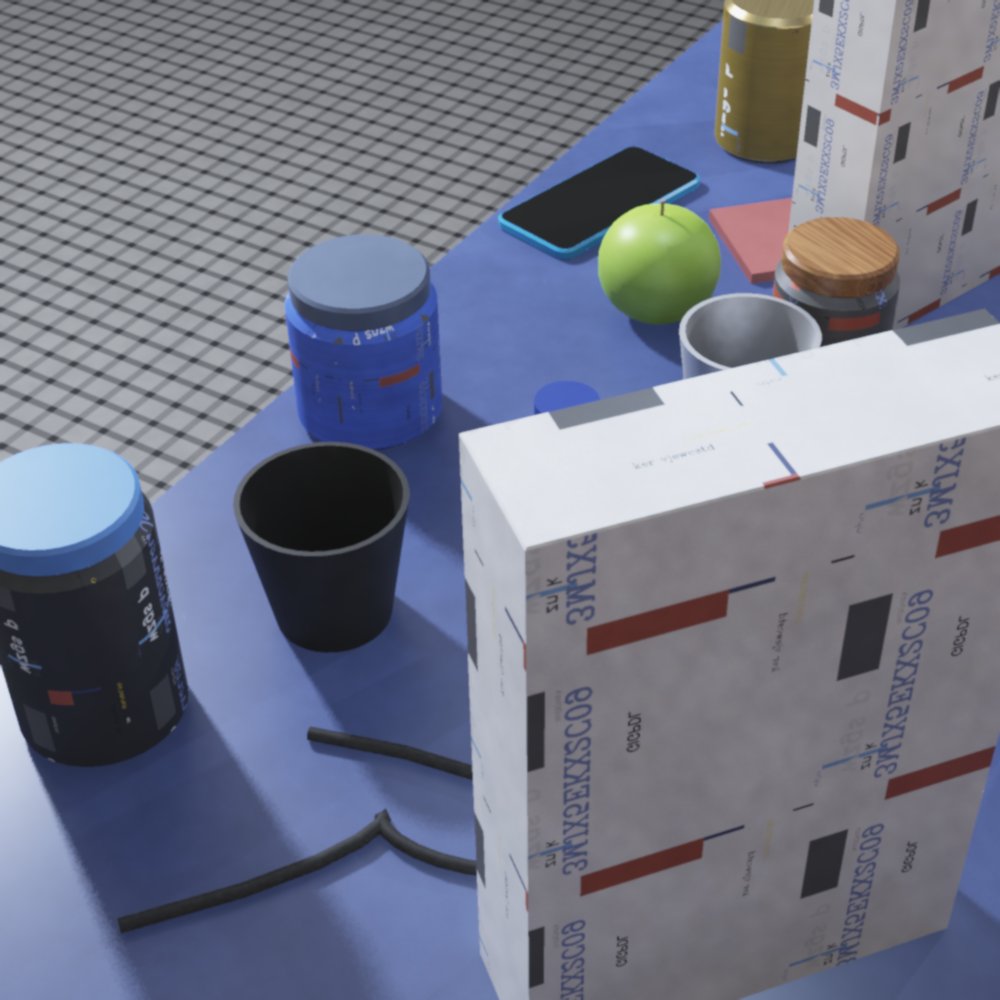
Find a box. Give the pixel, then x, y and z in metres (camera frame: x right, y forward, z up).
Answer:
[734, 667], at (0.077, 0.546, -0.055)

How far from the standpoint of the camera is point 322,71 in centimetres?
283.6

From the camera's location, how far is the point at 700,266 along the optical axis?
1008mm

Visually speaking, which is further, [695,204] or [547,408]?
[695,204]

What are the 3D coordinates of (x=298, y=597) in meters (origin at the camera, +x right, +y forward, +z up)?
(-0.097, 0.804, -0.047)

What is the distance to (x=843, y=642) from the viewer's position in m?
0.558

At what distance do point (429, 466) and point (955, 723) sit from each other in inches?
16.00

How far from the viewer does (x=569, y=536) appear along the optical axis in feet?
1.583

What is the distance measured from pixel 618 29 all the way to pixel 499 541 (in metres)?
2.587

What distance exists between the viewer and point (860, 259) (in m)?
0.901

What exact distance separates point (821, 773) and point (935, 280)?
0.520m

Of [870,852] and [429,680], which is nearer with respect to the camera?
[870,852]

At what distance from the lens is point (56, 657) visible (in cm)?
72.8

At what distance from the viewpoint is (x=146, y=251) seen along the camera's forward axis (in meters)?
2.411

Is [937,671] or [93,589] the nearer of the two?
[937,671]

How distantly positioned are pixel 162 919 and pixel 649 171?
2.196 feet

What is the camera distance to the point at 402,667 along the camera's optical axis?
2.718 ft

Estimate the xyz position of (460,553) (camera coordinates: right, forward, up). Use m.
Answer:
(-0.021, 0.891, -0.029)
